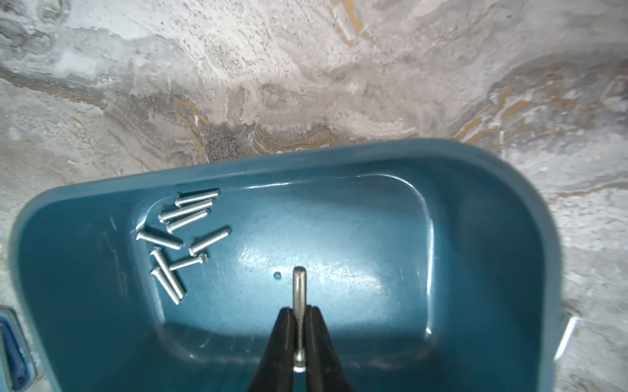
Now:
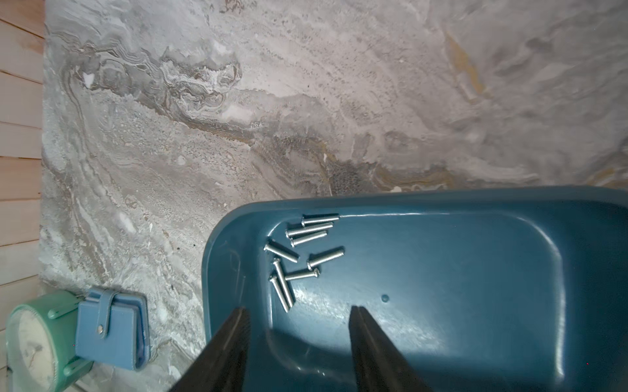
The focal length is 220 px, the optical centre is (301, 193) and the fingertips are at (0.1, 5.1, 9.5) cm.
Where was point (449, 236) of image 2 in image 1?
[334, 203]
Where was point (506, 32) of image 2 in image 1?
out of view
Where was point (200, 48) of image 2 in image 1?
out of view
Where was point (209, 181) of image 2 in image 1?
[59, 159]
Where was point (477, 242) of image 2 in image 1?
[360, 207]
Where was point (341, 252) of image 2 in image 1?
[225, 232]
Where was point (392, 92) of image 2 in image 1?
[263, 31]
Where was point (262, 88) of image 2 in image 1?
[103, 26]
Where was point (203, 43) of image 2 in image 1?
out of view
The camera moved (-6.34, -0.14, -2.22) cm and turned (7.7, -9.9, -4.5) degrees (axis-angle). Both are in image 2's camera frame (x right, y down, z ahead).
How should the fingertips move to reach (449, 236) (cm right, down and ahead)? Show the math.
Match in image 1: (334, 203)
Lens distortion: small
Corrected for the turn = (334, 203) rotated by (-7.7, 9.9, 4.5) degrees = (373, 238)
Parallax in x = 373 - 449 = -76 px
Pixels from centre = 373 - 301 = 72 px
Depth = (focal length * move right - pixels from centre * move ahead) / parallax = (220 * (-6.34) - 72 * (-2.22)) / (-76) = (-1394.8 - (-159.84)) / (-76) = -1234.96 / (-76) = 16.2 cm
Right of the camera ≈ 11.0 cm
Down from the camera ≈ 3.0 cm
From the fingertips = (right, down, depth) - fingertips = (11.0, 3.0, 16.2) - (0.1, 5.1, 9.5) = (10.9, -2.1, 6.7) cm
Is that point where the fingertips would close? no
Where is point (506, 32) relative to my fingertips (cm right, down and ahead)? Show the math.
Match in image 1: out of view, so can't triangulate
Estimated depth ≈ 14.8 cm
Right of the camera ≈ 13.8 cm
Down from the camera ≈ -10.1 cm
From the fingertips = (right, down, depth) - fingertips = (13.8, -10.1, 14.8) - (0.1, 5.1, 9.5) = (13.7, -15.2, 5.3) cm
Is that point where the fingertips would close? no
